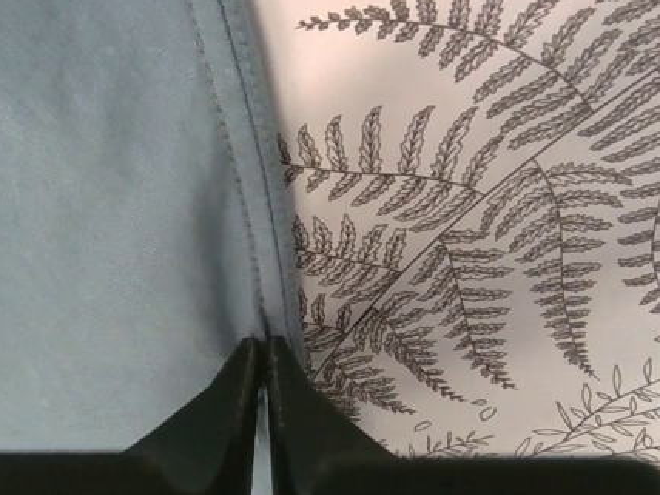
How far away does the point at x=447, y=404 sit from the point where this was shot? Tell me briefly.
15.5 centimetres from the camera.
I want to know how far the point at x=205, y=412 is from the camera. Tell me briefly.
That's 9.4 centimetres.
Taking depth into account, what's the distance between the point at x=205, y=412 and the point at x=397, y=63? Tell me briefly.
It comes to 7.2 centimetres.
